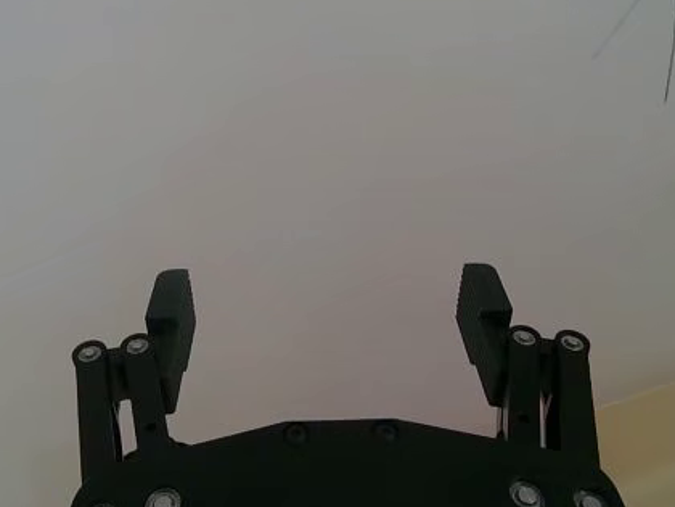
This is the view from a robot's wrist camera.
From the lens, the spot at pixel (357, 34) is about 40.7 cm away.
As for the spot at pixel (462, 498) and the spot at pixel (198, 10), the farther away is the spot at pixel (198, 10).
The camera's distance to the spot at pixel (71, 486) comes out to 42.0 cm.
From the camera's viewpoint, the farther of the spot at pixel (378, 111) and the spot at pixel (21, 115) is the spot at pixel (378, 111).
The depth of the spot at pixel (220, 250) is 42.0 cm.
